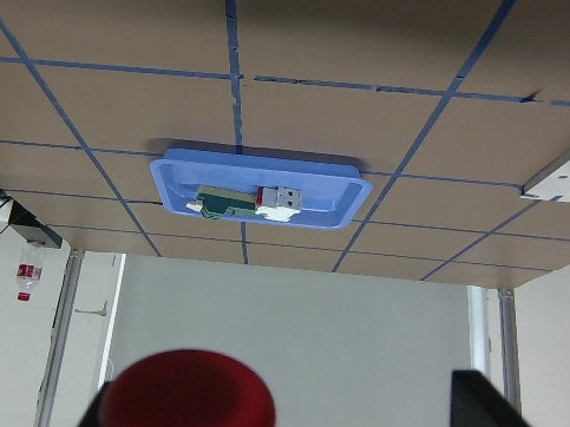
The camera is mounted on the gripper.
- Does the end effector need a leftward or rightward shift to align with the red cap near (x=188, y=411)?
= left
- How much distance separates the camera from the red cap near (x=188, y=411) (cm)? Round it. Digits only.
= 12
